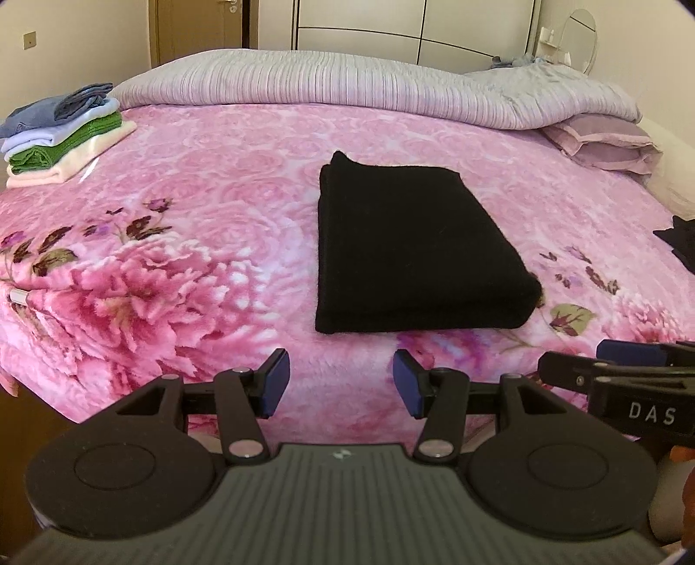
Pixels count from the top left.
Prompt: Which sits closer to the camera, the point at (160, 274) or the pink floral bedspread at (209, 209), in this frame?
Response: The point at (160, 274)

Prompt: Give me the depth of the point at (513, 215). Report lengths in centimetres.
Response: 47 cm

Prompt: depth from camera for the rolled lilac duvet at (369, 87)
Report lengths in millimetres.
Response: 815 mm

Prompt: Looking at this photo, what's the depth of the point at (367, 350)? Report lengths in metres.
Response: 0.26 m

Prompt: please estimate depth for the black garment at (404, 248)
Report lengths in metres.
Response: 0.28 m

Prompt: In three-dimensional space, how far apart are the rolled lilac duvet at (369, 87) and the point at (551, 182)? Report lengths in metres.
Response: 0.56 m

